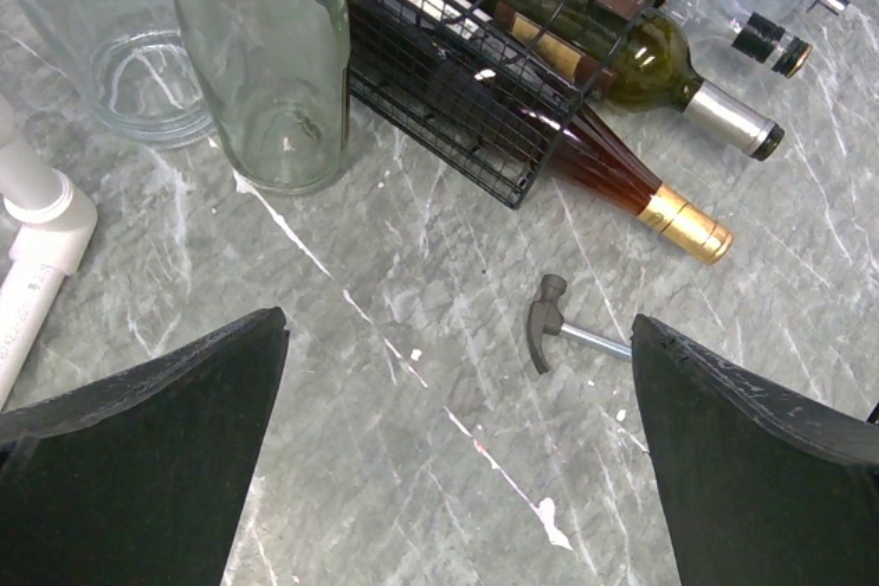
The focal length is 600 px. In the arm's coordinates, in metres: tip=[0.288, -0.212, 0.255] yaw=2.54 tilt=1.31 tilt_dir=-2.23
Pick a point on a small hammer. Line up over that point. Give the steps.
Small hammer: at (546, 322)
Where the gripper would land: (395, 439)
Error right in the image ≈ 0.093 m
Error up in the image ≈ 0.075 m
Image right, in the arm's axes = (cos(yaw), sin(yaw)) = (cos(2.54), sin(2.54)) = (-0.824, 0.566)
Image up, in the arm's axes = (-sin(yaw), cos(yaw)) = (-0.566, -0.824)
Move = error right · image right + error up · image up = 0.093 · (-0.824, 0.566) + 0.075 · (-0.566, -0.824) = (-0.119, -0.009) m
Target = tip + move = (0.288, -0.212) + (-0.119, -0.009) = (0.169, -0.221) m
Length of the move = √((-0.119)² + (-0.009)²) = 0.119 m
Lined up already (within 0.02 m)? 0.119 ≥ 0.02, so no
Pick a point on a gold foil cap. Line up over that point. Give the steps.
Gold foil cap: at (672, 217)
Where the gripper would land: (395, 439)
Error right in the image ≈ 0.172 m
Error up in the image ≈ 0.142 m
Image right, in the arm's axes = (cos(yaw), sin(yaw)) = (cos(2.54), sin(2.54)) = (-0.824, 0.566)
Image up, in the arm's axes = (-sin(yaw), cos(yaw)) = (-0.566, -0.824)
Move = error right · image right + error up · image up = 0.172 · (-0.824, 0.566) + 0.142 · (-0.566, -0.824) = (-0.222, -0.020) m
Target = tip + move = (0.288, -0.212) + (-0.222, -0.020) = (0.066, -0.232) m
Length of the move = √((-0.222)² + (-0.020)²) = 0.223 m
Lined up already (within 0.02 m)? 0.223 ≥ 0.02, so no
